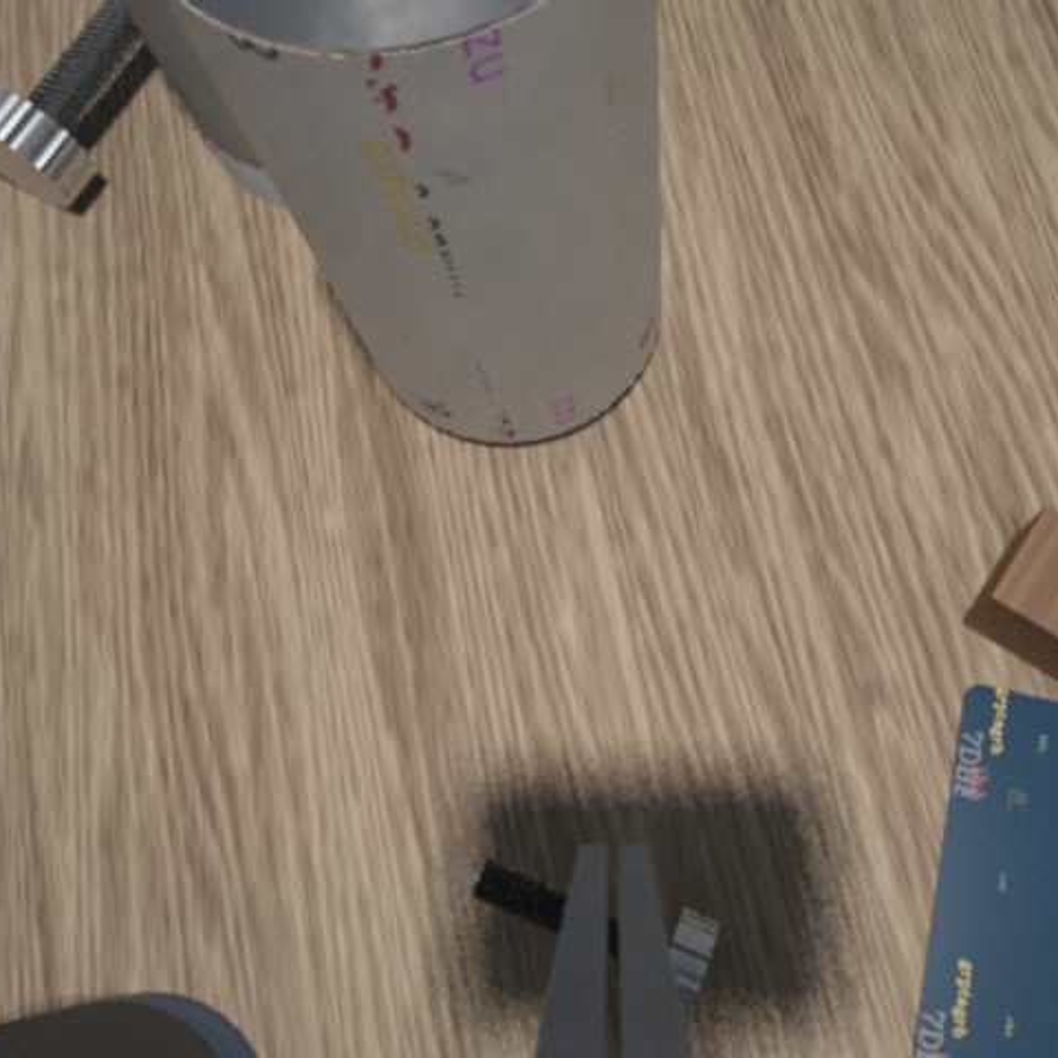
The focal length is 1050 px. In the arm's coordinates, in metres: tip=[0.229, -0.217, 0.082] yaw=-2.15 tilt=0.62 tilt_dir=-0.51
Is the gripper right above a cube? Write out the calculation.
Cube: at (1056, 594)
Where the gripper would land if lowered vertically: (640, 892)
Gap right in the picture ~ 0.077 m
Gap up in the picture ~ 0.052 m
Picture right, in the arm's axes = (cos(yaw), sin(yaw)) = (cos(-2.15), sin(-2.15)) = (-0.547, -0.837)
Picture up, in the arm's axes = (-sin(yaw), cos(yaw)) = (0.837, -0.547)
Move = gap right * picture right + gap up * picture up = 0.077 * (-0.547, -0.837) + 0.052 * (0.837, -0.547) = (0.001, -0.093) m
New position = tip + move = (0.229, -0.217) + (0.001, -0.093) = (0.230, -0.310) m
Length of the move = sqrt(0.001**2 + (-0.093)**2) = 0.093 m
Lined up (within 0.02 m)? 0.093 >= 0.02, so no
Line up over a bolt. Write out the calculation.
Bolt: at (552, 907)
Where the gripper would land if lowered vertically: (640, 892)
Gap right in the picture ~ -0.015 m
Gap up in the picture ~ -0.003 m
Picture right, in the arm's axes = (cos(yaw), sin(yaw)) = (cos(-2.15), sin(-2.15)) = (-0.547, -0.837)
Picture up, in the arm's axes = (-sin(yaw), cos(yaw)) = (0.837, -0.547)
Move = gap right * picture right + gap up * picture up = -0.015 * (-0.547, -0.837) + (-0.003) * (0.837, -0.547) = (0.006, 0.014) m
New position = tip + move = (0.229, -0.217) + (0.006, 0.014) = (0.235, -0.203) m
Length of the move = sqrt(0.006**2 + 0.014**2) = 0.015 m
Lined up before the move (within 0.02 m)? 0.015 < 0.02, so yes
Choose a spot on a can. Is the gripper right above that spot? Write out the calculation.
Can: at (466, 188)
Where the gripper would land if lowered vertically: (640, 892)
Gap right in the picture ~ -0.021 m
Gap up in the picture ~ 0.092 m
Picture right, in the arm's axes = (cos(yaw), sin(yaw)) = (cos(-2.15), sin(-2.15)) = (-0.547, -0.837)
Picture up, in the arm's axes = (-sin(yaw), cos(yaw)) = (0.837, -0.547)
Move = gap right * picture right + gap up * picture up = -0.021 * (-0.547, -0.837) + 0.092 * (0.837, -0.547) = (0.088, -0.033) m
New position = tip + move = (0.229, -0.217) + (0.088, -0.033) = (0.317, -0.250) m
Length of the move = sqrt(0.088**2 + (-0.033)**2) = 0.094 m
Lined up (within 0.02 m)? 0.094 >= 0.02, so no
